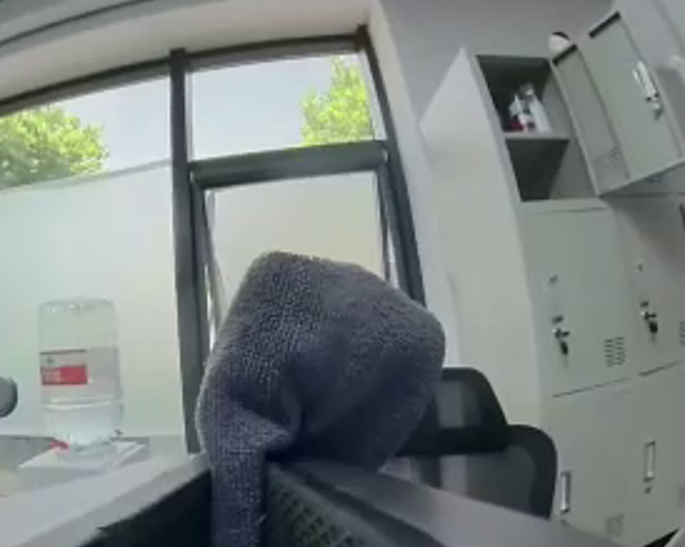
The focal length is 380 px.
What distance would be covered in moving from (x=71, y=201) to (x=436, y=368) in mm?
2019

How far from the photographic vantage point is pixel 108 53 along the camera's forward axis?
5.094 feet

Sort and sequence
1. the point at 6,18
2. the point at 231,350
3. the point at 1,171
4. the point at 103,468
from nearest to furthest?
the point at 231,350 < the point at 103,468 < the point at 6,18 < the point at 1,171

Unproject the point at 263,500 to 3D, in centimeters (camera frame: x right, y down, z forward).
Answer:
(-1.9, 6.2, 9.3)

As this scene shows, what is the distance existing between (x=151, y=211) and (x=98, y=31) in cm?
96.6

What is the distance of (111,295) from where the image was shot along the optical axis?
151.7cm

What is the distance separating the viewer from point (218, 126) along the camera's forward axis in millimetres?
1766

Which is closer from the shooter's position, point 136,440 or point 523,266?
point 523,266

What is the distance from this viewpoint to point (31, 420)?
1.376m

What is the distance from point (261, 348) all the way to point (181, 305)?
5.024 feet

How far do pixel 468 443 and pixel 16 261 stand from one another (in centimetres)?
205.5

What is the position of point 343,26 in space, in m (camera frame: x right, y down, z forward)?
(0.063, -1.308, 1.840)

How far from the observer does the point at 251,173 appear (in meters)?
1.668

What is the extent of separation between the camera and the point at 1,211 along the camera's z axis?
4.856 feet

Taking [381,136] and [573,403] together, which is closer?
[573,403]

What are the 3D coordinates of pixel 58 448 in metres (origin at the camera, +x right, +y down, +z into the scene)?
(-0.836, 0.559, 0.891)

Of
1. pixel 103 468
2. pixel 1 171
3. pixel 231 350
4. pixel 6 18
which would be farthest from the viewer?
pixel 1 171

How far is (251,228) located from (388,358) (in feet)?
5.642

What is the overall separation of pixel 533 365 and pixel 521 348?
0.215ft

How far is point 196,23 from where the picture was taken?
1.568m

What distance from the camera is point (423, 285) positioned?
163.3 cm

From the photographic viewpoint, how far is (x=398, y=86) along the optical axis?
5.223ft

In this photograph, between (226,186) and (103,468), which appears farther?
(226,186)
